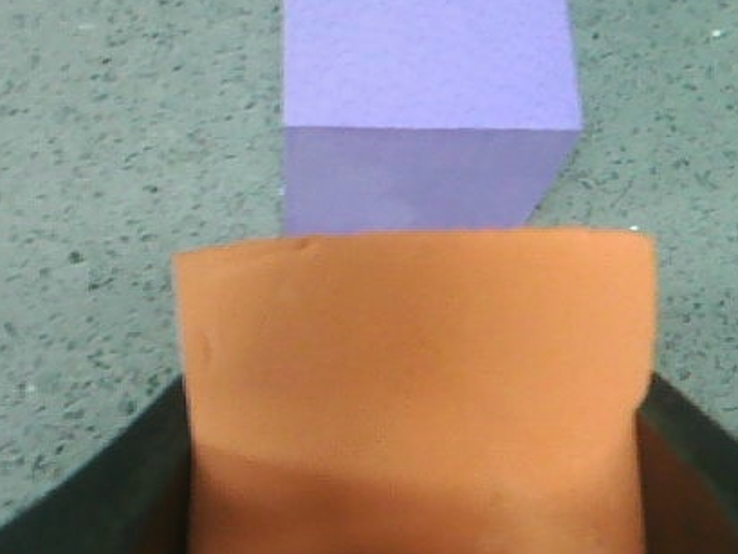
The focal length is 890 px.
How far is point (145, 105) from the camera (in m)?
0.23
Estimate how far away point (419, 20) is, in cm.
17.8
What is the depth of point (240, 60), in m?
0.24
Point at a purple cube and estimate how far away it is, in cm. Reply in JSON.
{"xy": [435, 100], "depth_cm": 17.1}
